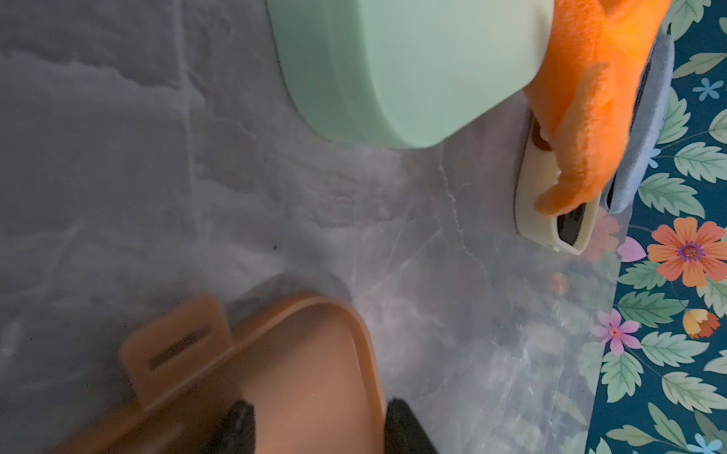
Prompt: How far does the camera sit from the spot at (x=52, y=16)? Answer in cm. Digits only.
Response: 5.6

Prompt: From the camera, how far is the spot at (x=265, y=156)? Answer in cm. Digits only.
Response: 9.2

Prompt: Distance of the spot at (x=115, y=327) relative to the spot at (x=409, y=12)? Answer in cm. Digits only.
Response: 8.7

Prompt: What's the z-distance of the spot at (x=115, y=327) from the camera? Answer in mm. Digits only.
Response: 73

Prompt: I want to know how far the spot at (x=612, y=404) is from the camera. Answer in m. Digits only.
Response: 0.637

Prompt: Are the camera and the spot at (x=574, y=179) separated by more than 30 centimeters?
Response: no

